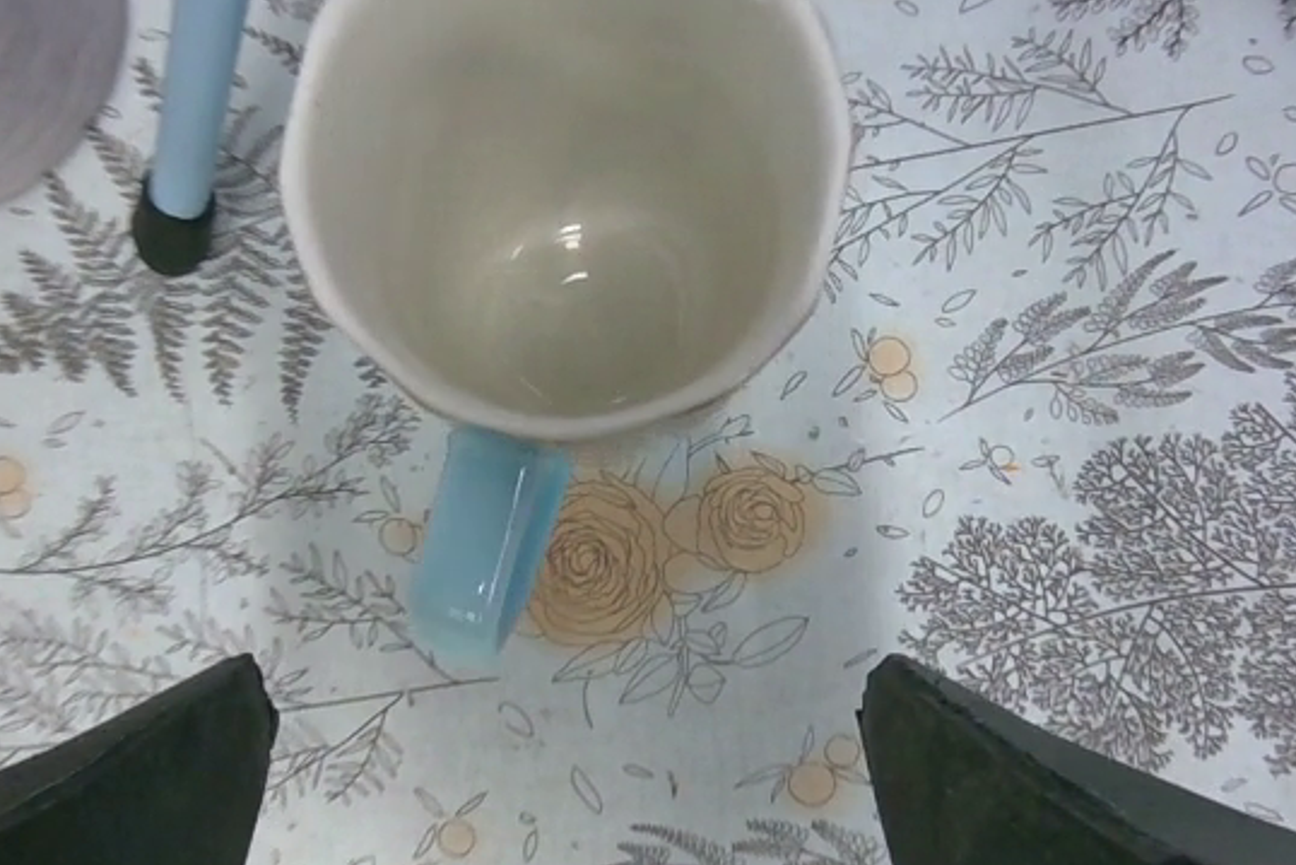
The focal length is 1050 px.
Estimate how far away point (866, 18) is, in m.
0.258
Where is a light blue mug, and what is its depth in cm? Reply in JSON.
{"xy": [562, 191], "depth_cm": 25.0}
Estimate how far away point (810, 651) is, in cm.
25.7
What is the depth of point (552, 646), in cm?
26.1
